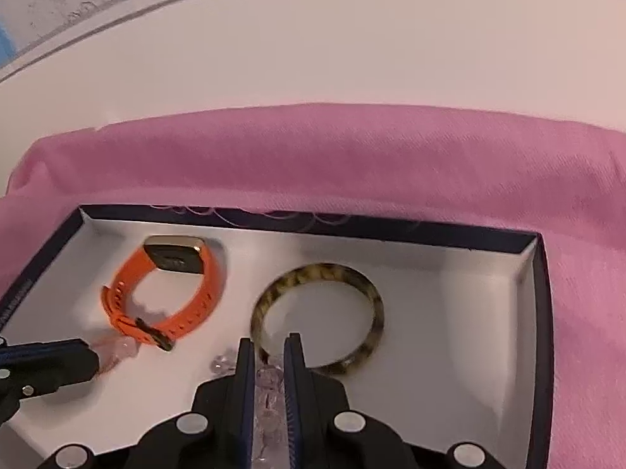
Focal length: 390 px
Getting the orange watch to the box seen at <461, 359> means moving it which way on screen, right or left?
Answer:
right
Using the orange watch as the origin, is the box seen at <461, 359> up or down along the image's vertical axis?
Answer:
down
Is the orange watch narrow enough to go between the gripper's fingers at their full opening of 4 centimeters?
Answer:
No.
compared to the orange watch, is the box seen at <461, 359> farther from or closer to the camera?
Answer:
closer
